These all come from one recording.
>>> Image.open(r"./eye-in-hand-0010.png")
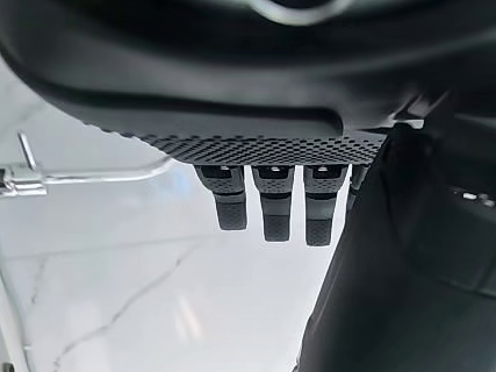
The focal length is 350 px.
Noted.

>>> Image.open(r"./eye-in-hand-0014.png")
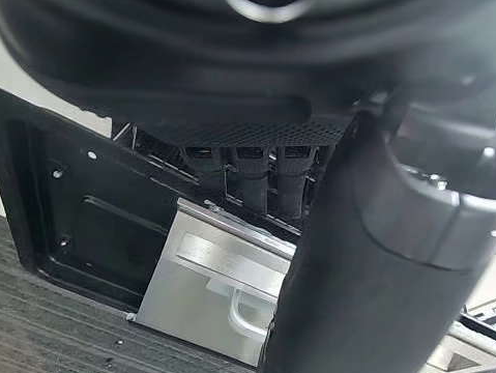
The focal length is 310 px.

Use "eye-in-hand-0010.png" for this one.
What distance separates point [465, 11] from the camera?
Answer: Approximately 4.5 cm.
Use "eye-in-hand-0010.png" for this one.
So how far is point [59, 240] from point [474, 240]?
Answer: Approximately 66.6 cm.
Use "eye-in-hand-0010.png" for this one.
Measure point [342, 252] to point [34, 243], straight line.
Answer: Approximately 64.9 cm.
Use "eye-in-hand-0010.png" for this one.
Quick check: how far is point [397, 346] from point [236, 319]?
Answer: Approximately 76.5 cm.
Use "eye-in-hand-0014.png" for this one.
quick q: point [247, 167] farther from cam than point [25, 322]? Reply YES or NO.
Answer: NO.
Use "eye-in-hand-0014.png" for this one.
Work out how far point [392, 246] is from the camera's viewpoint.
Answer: Approximately 5.5 cm.
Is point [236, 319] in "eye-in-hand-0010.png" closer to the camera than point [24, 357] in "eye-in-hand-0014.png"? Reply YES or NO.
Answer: NO.
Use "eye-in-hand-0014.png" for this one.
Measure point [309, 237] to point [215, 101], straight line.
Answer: Approximately 3.5 cm.
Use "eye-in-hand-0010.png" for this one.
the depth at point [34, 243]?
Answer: Approximately 60.7 cm.
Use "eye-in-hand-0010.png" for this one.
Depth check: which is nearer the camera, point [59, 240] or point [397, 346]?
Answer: Point [397, 346].
